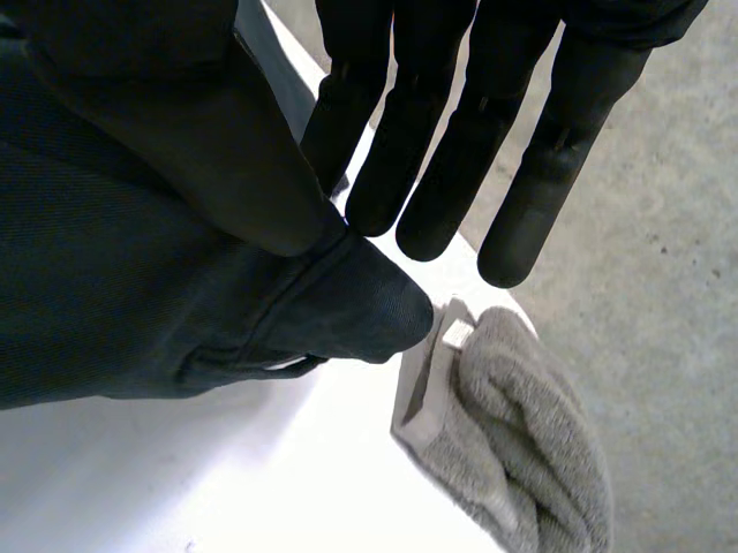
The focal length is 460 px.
Which lies at the greater depth: point (659, 257) or the grey towel near (532, 438)?
point (659, 257)
Looking at this photo, what's the depth of point (581, 220), in metres? Just the number.
0.65
From the camera, how far is point (654, 244), in metres? Just the number.
0.63
What's the distance from my viewpoint to point (547, 363), in metres? Just the number.
0.40
If you measured from the camera, would point (187, 410) or point (708, 385) be closer?
point (187, 410)
Please tell me the depth of point (442, 406) as seen from the camera. (in metres) Just the number.
0.31
distance from point (581, 220) to the grey towel near (532, 438), in metres? Just the number.
0.42
